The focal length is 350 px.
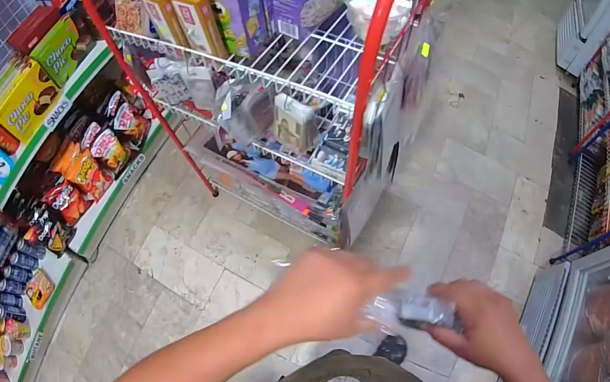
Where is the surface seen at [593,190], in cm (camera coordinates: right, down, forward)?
(151.9, -3.0, 138.2)

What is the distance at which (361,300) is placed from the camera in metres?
0.319

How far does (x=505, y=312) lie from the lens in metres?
0.315

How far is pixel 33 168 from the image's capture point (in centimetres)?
123.7

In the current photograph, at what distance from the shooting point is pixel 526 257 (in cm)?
134.2

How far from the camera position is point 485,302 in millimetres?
325

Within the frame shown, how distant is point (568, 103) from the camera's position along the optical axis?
1.685 meters

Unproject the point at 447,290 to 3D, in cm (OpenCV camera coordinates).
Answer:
(15.5, 10.7, 34.7)

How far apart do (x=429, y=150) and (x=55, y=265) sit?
1824 millimetres

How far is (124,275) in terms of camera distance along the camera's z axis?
139.0cm

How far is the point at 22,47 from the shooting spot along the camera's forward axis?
87.5 cm

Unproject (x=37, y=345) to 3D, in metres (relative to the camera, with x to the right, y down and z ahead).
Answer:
(-1.242, 0.684, 1.142)

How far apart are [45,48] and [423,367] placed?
1.837 meters

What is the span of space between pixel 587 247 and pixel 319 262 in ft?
5.259

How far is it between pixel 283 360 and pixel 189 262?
1.825 feet

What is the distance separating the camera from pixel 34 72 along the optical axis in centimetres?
88.5

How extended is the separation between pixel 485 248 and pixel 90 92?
1864 millimetres
